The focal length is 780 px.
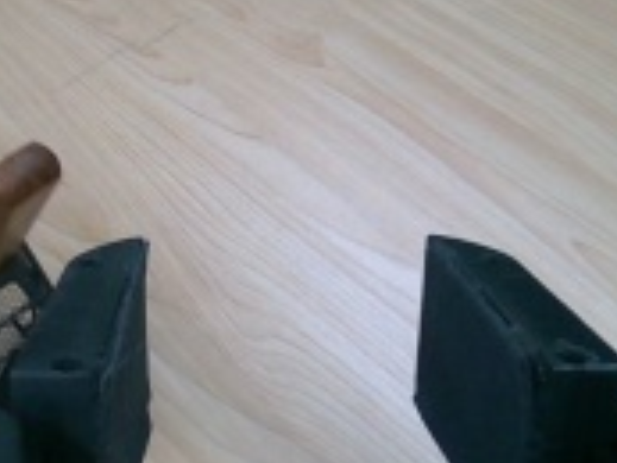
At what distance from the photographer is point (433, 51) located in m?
0.449

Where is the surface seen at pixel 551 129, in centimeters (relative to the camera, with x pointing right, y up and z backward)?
(12.1, 5.1, -40.8)

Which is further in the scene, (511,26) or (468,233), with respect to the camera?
(511,26)

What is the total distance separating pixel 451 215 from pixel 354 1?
0.561ft

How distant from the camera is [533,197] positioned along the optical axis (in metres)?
0.384

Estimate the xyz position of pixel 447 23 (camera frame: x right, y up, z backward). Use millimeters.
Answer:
(79, 121, -464)

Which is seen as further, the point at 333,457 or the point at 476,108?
the point at 476,108

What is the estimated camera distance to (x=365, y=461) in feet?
1.017

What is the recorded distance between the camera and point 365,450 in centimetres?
31.3

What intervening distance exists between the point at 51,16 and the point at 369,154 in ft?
0.788

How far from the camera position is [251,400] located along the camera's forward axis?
0.327 m

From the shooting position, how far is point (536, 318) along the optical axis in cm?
8.1

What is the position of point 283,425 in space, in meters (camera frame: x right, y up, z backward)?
(-0.011, -0.080, -0.320)

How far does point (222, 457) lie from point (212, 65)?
0.783ft

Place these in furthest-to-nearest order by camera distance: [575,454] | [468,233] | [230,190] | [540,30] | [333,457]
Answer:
[540,30] > [230,190] > [468,233] > [333,457] > [575,454]

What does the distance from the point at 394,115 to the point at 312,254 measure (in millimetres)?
99

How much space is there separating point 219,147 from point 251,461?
0.572ft

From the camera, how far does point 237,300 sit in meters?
0.357

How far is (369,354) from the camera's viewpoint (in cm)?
33.8

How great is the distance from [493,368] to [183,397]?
26.5cm

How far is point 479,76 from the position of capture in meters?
0.435

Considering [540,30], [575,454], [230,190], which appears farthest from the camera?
[540,30]

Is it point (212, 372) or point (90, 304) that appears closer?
point (90, 304)
